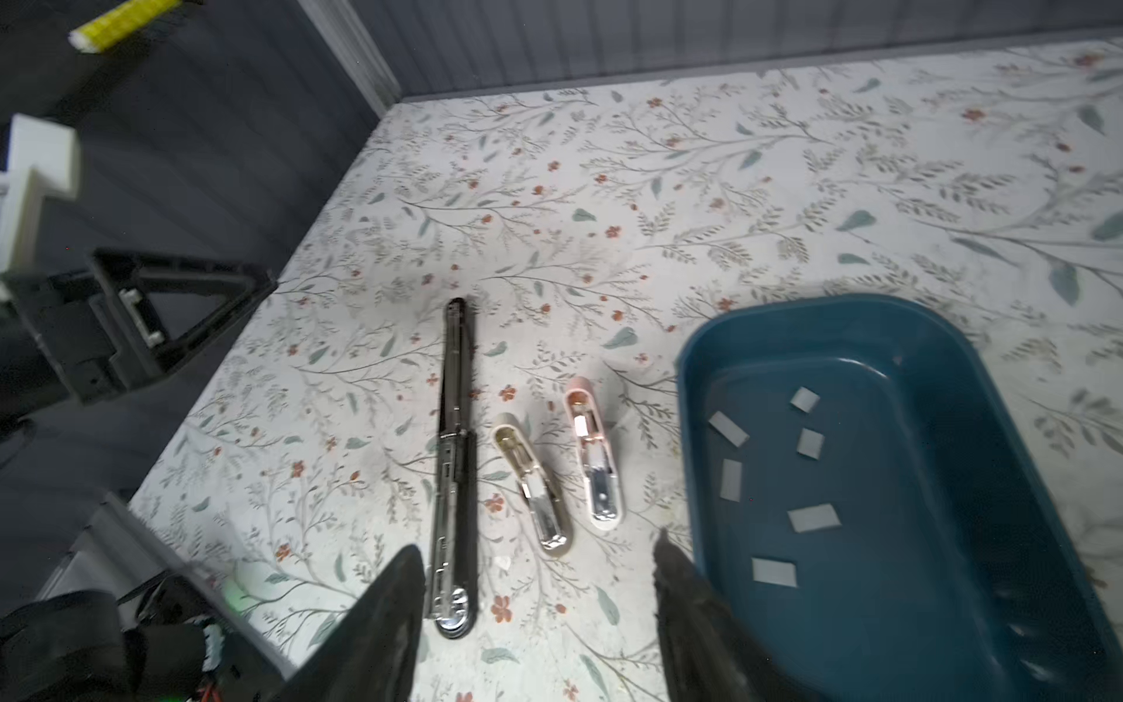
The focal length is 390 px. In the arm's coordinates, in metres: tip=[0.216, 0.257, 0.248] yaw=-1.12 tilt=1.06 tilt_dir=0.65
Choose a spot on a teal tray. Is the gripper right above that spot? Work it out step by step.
Teal tray: pixel (911, 313)
Where the gripper would land: (649, 590)
Gap right in the image ≈ 0.190 m
Gap up in the image ≈ 0.135 m
Image right, in the arm's axes = (cos(yaw), sin(yaw)) = (cos(-1.12), sin(-1.12)) = (0.436, -0.900)
Image up, in the arm's axes = (-sin(yaw), cos(yaw)) = (0.900, 0.436)
Move = gap right * image right + gap up * image up = 0.190 * (0.436, -0.900) + 0.135 * (0.900, 0.436) = (0.204, -0.112) m
New position = tip + move = (0.216, 0.257) + (0.204, -0.112) = (0.420, 0.145) m
Distance to move = sqrt(0.204^2 + (-0.112)^2) = 0.233 m
Lined up (within 0.02 m)? 0.233 >= 0.02, so no
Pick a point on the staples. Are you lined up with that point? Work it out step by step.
Staples: pixel (813, 518)
Where the gripper would land: (649, 590)
Gap right in the image ≈ 0.114 m
Gap up in the image ≈ 0.037 m
Image right, in the arm's axes = (cos(yaw), sin(yaw)) = (cos(-1.12), sin(-1.12)) = (0.436, -0.900)
Image up, in the arm's axes = (-sin(yaw), cos(yaw)) = (0.900, 0.436)
Move = gap right * image right + gap up * image up = 0.114 * (0.436, -0.900) + 0.037 * (0.900, 0.436) = (0.083, -0.086) m
New position = tip + move = (0.216, 0.257) + (0.083, -0.086) = (0.299, 0.171) m
Distance to move = sqrt(0.083^2 + (-0.086)^2) = 0.120 m
Lined up (within 0.02 m)? 0.120 >= 0.02, so no
